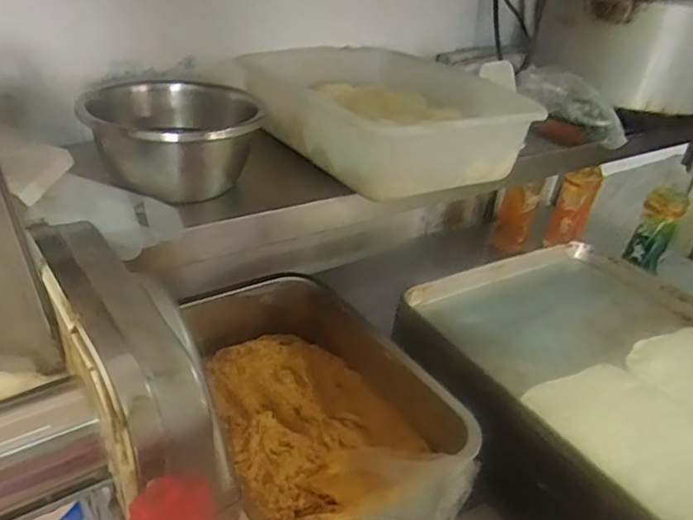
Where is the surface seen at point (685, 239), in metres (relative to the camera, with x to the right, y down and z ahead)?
(1.294, -0.077, 2.378)

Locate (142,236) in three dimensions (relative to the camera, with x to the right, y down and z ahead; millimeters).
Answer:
(-191, -22, 545)

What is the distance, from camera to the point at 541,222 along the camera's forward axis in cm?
124.9

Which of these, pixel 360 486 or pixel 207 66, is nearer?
pixel 360 486

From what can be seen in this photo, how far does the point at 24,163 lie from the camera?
0.552 meters

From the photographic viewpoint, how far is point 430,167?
2.137 ft

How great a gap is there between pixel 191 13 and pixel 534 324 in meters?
0.625

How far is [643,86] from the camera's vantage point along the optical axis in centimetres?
96.1

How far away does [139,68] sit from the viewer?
29.51 inches

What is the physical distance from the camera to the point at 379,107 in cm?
86.3

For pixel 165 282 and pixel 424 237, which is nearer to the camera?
pixel 165 282

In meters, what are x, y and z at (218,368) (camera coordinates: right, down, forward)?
(-0.158, 0.134, 0.725)

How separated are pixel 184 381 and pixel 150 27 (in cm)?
58.1

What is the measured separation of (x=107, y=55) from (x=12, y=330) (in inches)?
18.19

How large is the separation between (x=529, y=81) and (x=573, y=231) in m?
0.423

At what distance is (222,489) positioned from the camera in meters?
0.358

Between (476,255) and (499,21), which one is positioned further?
(476,255)

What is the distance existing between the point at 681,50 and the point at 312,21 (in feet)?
1.785

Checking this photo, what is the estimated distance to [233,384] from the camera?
712mm

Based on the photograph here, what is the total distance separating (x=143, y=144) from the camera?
1.918 ft

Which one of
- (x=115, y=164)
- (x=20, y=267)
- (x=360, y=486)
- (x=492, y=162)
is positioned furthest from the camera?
(x=492, y=162)

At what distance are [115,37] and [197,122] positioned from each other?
17.1 cm

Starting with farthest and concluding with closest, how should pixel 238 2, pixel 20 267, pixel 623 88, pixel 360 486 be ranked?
pixel 623 88 → pixel 238 2 → pixel 360 486 → pixel 20 267
